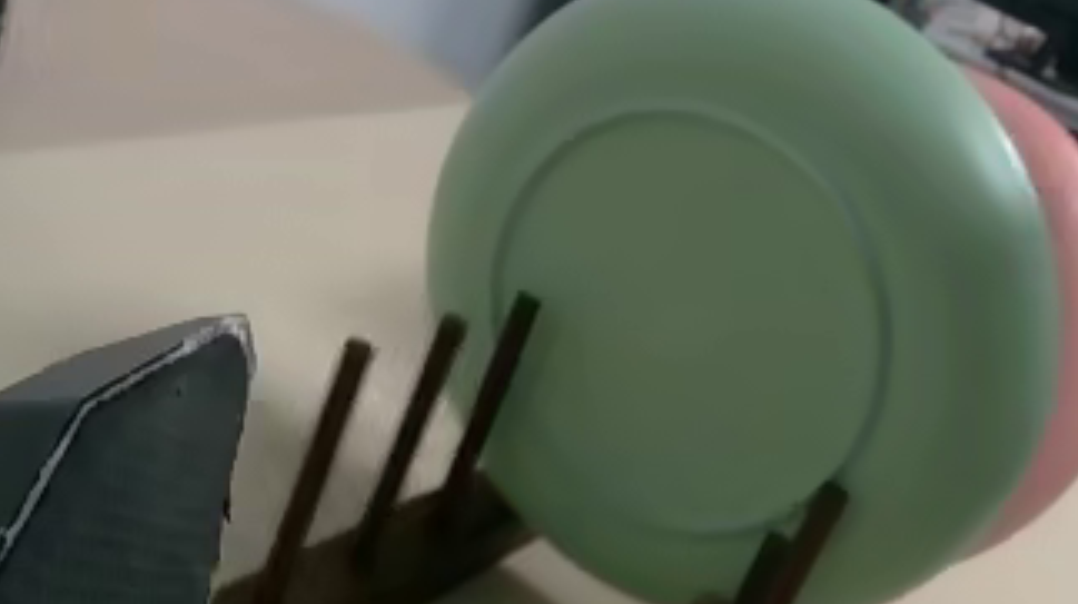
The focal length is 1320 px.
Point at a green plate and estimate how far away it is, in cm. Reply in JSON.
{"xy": [759, 205], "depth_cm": 33.1}
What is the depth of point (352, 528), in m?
0.374
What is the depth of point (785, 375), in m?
0.337
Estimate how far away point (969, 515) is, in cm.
33.1
